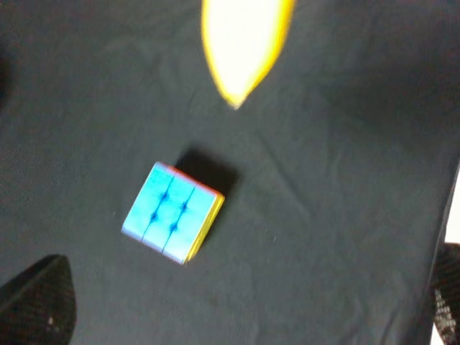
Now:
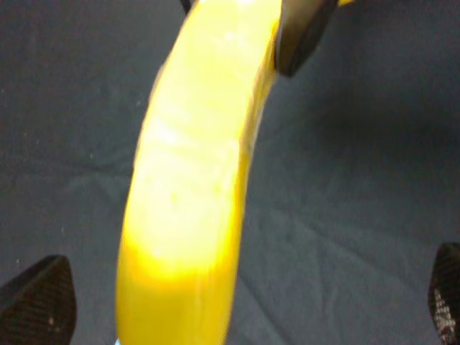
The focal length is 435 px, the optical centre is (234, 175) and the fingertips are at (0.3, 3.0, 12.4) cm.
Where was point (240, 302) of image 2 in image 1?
[257, 157]
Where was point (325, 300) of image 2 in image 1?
[330, 160]
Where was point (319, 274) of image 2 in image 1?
[327, 138]
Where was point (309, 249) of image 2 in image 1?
[321, 116]
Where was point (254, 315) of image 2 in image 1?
[268, 169]
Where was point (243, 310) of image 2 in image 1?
[258, 165]
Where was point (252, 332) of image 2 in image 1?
[265, 182]
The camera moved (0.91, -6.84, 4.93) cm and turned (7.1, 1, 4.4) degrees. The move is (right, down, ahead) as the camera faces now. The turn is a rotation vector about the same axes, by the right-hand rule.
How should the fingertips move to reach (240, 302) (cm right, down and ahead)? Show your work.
In image 1: (257, 157)
Lens distortion: small
Without the rotation = (257, 157) rotated by (-7.1, -1, -4.4) degrees = (250, 210)
Parallax in y = 210 - 302 = -92 px
Pixels from centre = 210 - 175 = 35 px
Depth = (focal length × move down - pixels from centre × move ahead) / parallax = (435 × (-6.84) - 35 × 4.93) / (-92) = (-2975.4 - 172.55) / (-92) = -3147.95 / (-92) = 34.2 cm
Right of the camera = (x - centre x) × depth / focal length = (240 - 234) × 34.2 / 435 = 0.5 cm
Down from the camera = (y - centre y) × depth / focal length = (302 - 175) × 34.2 / 435 = 10.0 cm
From the fingertips = (right, down, depth) - fingertips = (0.5, 10.0, 34.2) - (0.3, 3.0, 12.4) = (0.2, 7.0, 21.8) cm
If I closed now, would that point be between the fingertips? no
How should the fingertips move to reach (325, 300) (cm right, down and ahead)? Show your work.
In image 1: (330, 160)
Lens distortion: small
Without the rotation = (330, 160) rotated by (-7.1, -1, -4.4) degrees = (323, 207)
Parallax in y = 207 - 300 = -93 px
Pixels from centre = 207 - 175 = 32 px
Depth = (focal length × move down - pixels from centre × move ahead) / parallax = (435 × (-6.84) - 32 × 4.93) / (-93) = (-2975.4 - 157.76) / (-93) = -3133.16 / (-93) = 33.7 cm
Right of the camera = (x - centre x) × depth / focal length = (325 - 234) × 33.7 / 435 = 7.0 cm
Down from the camera = (y - centre y) × depth / focal length = (300 - 175) × 33.7 / 435 = 9.7 cm
From the fingertips = (right, down, depth) - fingertips = (7.0, 9.7, 33.7) - (0.3, 3.0, 12.4) = (6.7, 6.7, 21.3) cm
If I closed now, would that point be between the fingertips? no
